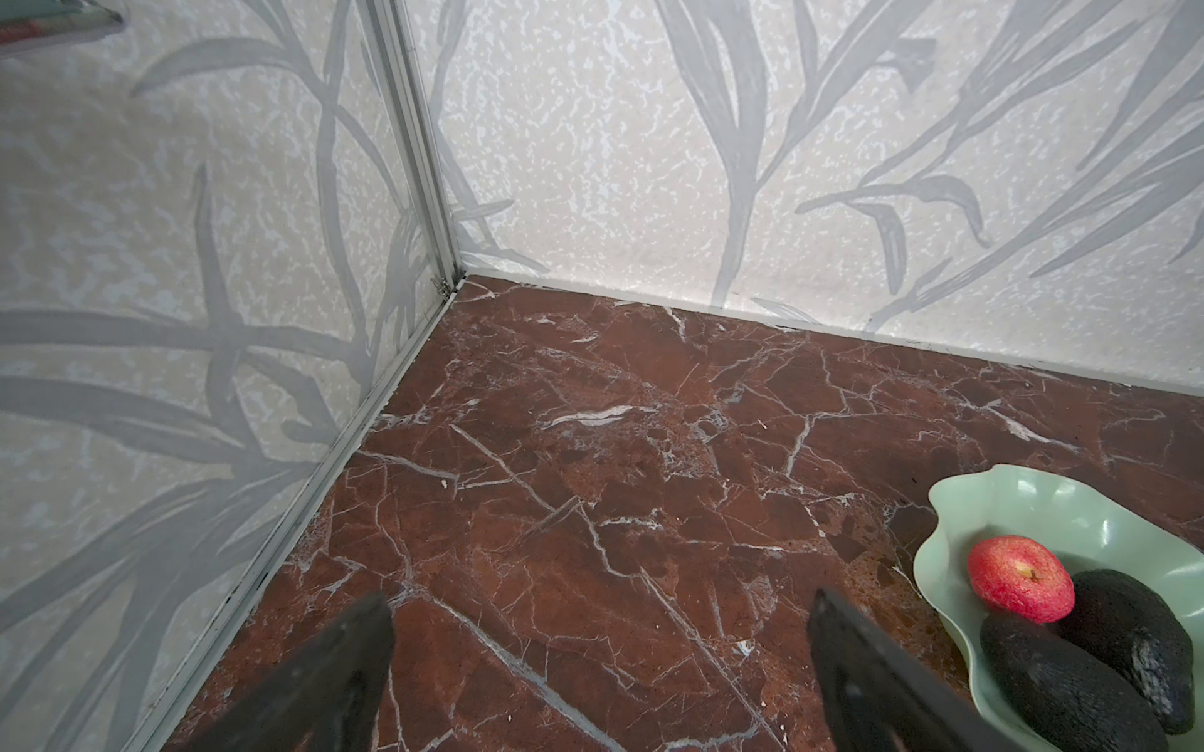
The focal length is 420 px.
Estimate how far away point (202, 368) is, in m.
0.322
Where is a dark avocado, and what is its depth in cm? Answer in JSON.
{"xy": [1072, 698], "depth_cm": 26.2}
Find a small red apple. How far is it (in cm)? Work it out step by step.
Location: (1022, 581)
Opposite edges: (1010, 610), (1035, 541)
Size in pixels = √((1035 − 1010)² + (610 − 541)²) = 73 px
Real size ≈ 5.5 cm
Distance from the camera = focal length × real size / size in pixels = 420 × 5.5 / 73 = 31.6 cm
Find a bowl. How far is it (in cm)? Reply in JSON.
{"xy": [1009, 499], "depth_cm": 34.9}
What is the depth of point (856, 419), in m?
0.457
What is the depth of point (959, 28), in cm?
36.1
